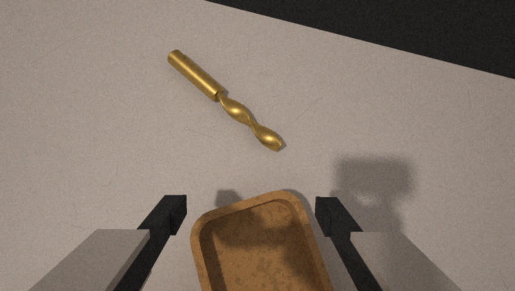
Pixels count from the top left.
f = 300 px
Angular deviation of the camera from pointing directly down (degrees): 20
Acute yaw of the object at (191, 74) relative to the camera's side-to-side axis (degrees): 41
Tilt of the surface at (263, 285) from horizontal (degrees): 0
